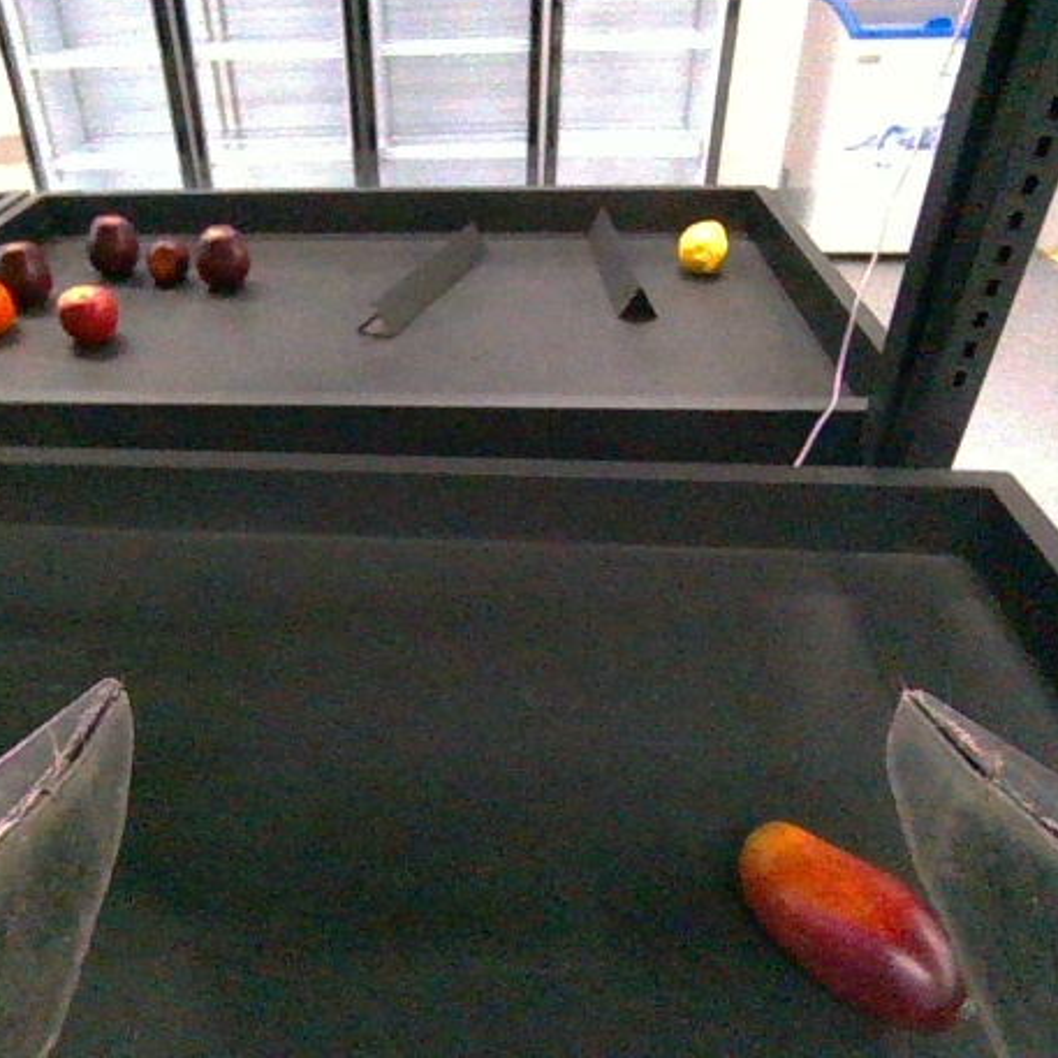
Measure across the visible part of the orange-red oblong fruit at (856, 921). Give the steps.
Physical span ≈ 6.5 cm
Edge pixels: (813, 973), (894, 878)
Apparent span = sqrt((894 - 813)^2 + (973 - 878)^2) = 125 px
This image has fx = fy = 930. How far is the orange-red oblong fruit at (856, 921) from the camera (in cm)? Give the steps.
Depth = focal length * physical span / apparent span = 930 * 6.5 / 125 = 48.4 cm
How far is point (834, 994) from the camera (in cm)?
46.8
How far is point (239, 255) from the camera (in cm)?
126.9
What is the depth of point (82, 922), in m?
0.086
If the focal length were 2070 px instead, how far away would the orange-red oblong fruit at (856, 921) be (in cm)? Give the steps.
Depth = focal length * physical span / apparent span = 2070 * 6.5 / 125 = 107.6 cm
